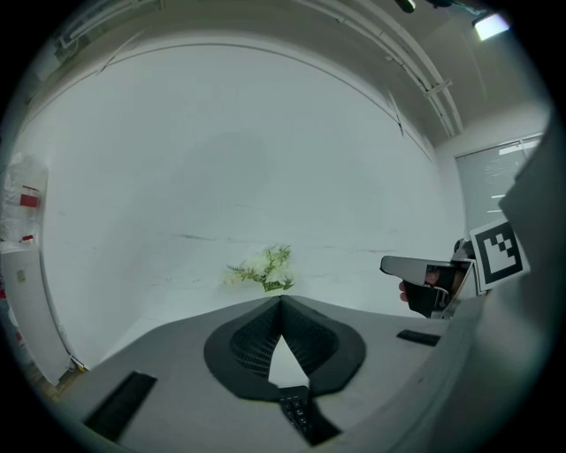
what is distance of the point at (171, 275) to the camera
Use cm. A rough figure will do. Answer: 34 centimeters
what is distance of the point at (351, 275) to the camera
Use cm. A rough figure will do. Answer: 56 centimeters
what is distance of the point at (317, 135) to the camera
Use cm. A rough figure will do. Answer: 54 centimeters
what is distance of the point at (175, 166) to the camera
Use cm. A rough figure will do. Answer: 36 centimeters
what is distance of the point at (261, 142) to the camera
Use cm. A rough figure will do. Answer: 45 centimeters
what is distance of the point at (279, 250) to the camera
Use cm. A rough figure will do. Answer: 46 centimeters
